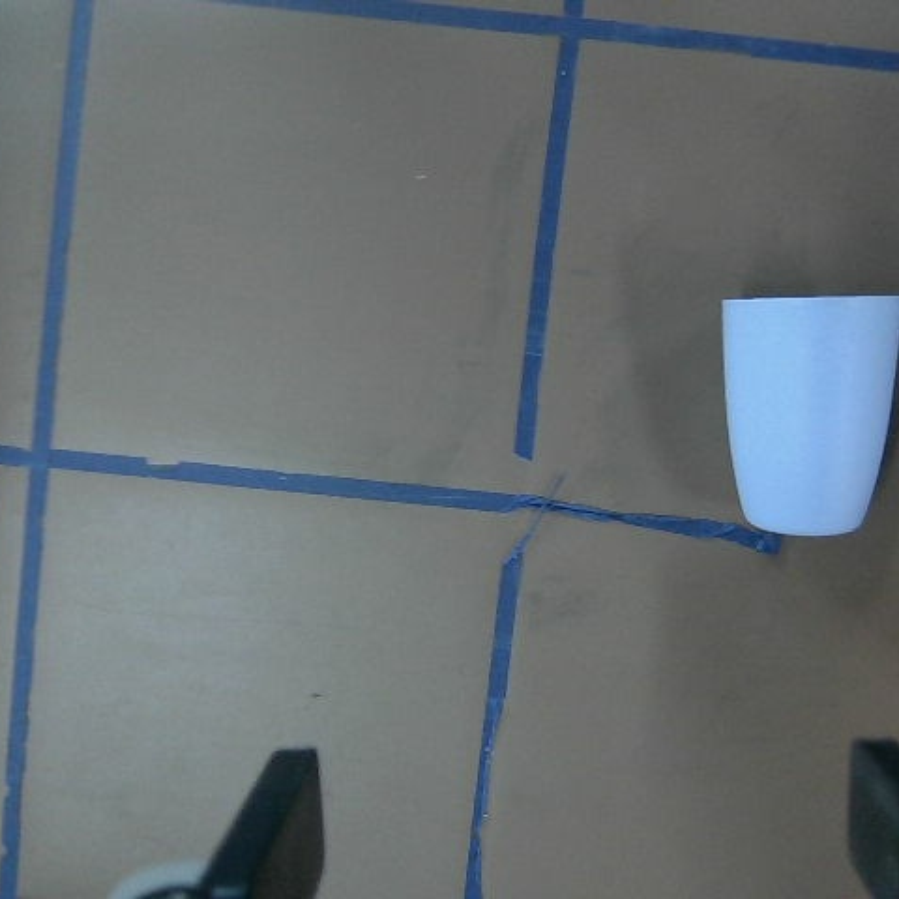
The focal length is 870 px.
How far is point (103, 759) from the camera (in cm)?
45.1
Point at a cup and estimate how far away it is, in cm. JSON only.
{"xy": [808, 360], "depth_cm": 37.7}
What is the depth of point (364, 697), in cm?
45.0
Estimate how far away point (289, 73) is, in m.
0.432
